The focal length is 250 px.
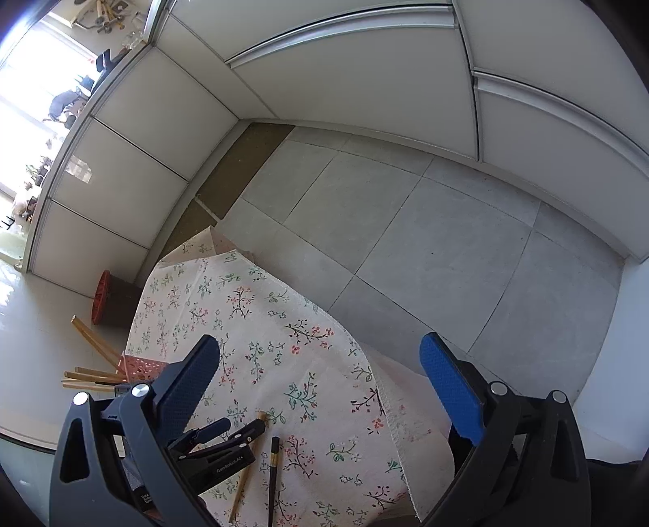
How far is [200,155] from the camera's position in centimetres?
103.3

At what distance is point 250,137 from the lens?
1062 millimetres

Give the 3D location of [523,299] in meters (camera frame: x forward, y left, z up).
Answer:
(0.357, -0.386, -0.061)

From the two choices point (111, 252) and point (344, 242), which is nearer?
point (344, 242)

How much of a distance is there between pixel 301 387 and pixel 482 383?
0.216 m

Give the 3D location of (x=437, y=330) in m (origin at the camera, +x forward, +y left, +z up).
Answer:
(0.432, -0.224, -0.120)

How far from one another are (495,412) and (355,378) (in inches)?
7.49

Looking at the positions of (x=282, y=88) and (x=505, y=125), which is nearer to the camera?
(x=505, y=125)

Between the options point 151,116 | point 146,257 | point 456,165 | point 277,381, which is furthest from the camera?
point 146,257

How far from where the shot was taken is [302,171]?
77.8 cm

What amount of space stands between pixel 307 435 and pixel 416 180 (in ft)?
1.891

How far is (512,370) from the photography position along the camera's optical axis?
328mm

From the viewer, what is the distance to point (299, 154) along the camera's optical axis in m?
0.822

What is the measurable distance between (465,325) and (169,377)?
47.4cm

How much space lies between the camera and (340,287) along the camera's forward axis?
1.871 ft

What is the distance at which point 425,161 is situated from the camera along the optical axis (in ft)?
1.848

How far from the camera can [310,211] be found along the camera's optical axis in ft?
2.284

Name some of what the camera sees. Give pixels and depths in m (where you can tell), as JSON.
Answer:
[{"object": "grey tiled floor", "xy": [406, 223], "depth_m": 0.538}, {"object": "holder", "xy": [142, 366], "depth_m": 0.326}, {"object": "brown mat", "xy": [247, 162], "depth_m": 0.985}, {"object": "red-rimmed bin", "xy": [104, 298]}]
